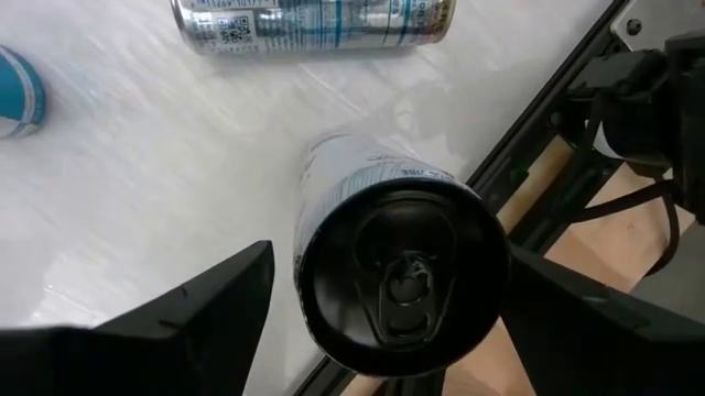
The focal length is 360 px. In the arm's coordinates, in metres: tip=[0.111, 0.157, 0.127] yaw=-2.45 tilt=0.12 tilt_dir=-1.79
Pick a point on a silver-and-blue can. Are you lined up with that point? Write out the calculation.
Silver-and-blue can: pixel (23, 95)
Going straight down, the gripper lands at: (385, 259)
Error right in the image ≈ -0.174 m
Error up in the image ≈ 0.049 m
Image right, in the arm's axes = (cos(yaw), sin(yaw)) = (cos(-2.45), sin(-2.45)) = (-0.770, -0.638)
Image up, in the arm's axes = (-sin(yaw), cos(yaw)) = (0.638, -0.770)
Move = error right × image right + error up × image up = -0.174 × (-0.770, -0.638) + 0.049 × (0.638, -0.770) = (0.165, 0.073) m
Goal = tip + move = (0.111, 0.157) + (0.165, 0.073) = (0.276, 0.230) m
Length of the move = √(0.165² + 0.073²) = 0.180 m
Lined up (within 0.02 m)? 0.180 ≥ 0.02, so no
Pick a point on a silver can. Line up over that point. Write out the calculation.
Silver can: pixel (238, 26)
Going straight down, the gripper lands at: (385, 259)
Error right in the image ≈ -0.057 m
Error up in the image ≈ 0.081 m
Image right, in the arm's axes = (cos(yaw), sin(yaw)) = (cos(-2.45), sin(-2.45)) = (-0.770, -0.638)
Image up, in the arm's axes = (-sin(yaw), cos(yaw)) = (0.638, -0.770)
Move = error right × image right + error up × image up = -0.057 × (-0.770, -0.638) + 0.081 × (0.638, -0.770) = (0.096, -0.026) m
Goal = tip + move = (0.111, 0.157) + (0.096, -0.026) = (0.207, 0.131) m
Length of the move = √(0.096² + (-0.026)²) = 0.099 m
Already lined up (within 0.02 m)? 0.099 ≥ 0.02, so no
